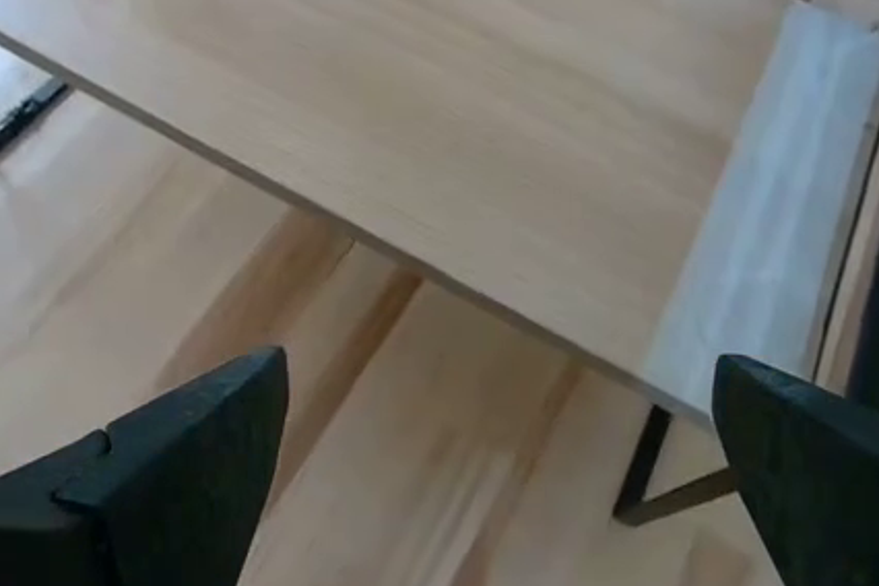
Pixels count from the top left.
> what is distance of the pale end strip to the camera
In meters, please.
0.235 metres
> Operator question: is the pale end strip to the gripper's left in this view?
Nope
